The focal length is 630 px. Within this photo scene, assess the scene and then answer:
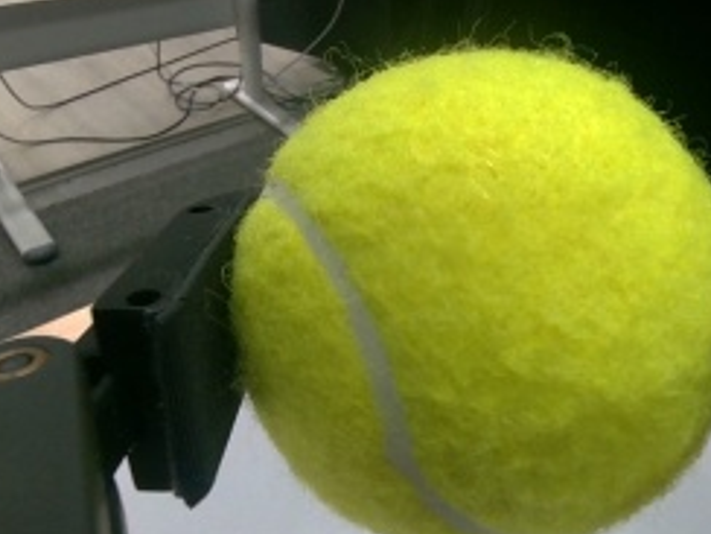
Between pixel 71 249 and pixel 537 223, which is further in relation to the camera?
pixel 71 249

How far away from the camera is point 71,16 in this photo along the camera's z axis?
5.354ft

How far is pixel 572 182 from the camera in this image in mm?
71

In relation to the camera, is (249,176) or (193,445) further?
(249,176)

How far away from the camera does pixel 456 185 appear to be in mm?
72

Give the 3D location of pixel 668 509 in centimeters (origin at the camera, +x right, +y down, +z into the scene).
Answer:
(17.4, 13.5, 32.9)

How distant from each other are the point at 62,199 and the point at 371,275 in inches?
68.21

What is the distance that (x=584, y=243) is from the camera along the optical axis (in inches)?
2.75

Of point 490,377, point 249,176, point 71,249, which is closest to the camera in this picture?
point 490,377

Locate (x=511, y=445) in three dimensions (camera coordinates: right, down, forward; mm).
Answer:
(18, 21, 71)

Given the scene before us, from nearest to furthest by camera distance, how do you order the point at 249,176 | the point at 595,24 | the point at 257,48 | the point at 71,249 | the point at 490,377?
1. the point at 490,377
2. the point at 595,24
3. the point at 71,249
4. the point at 249,176
5. the point at 257,48

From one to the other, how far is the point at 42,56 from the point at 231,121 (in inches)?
20.65

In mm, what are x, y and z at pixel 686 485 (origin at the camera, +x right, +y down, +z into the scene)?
(191, 126, 340)

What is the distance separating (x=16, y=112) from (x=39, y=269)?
76.4 centimetres

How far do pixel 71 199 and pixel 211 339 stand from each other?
1705 mm

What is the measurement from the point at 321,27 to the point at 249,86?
0.939 feet

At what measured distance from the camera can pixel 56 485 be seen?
0.059 m

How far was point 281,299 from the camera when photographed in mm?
83

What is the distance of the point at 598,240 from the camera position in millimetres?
70

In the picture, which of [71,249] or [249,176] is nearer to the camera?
[71,249]

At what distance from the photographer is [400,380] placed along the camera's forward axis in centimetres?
7.4

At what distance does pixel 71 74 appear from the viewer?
2187 mm

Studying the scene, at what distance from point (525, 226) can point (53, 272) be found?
4.967 ft
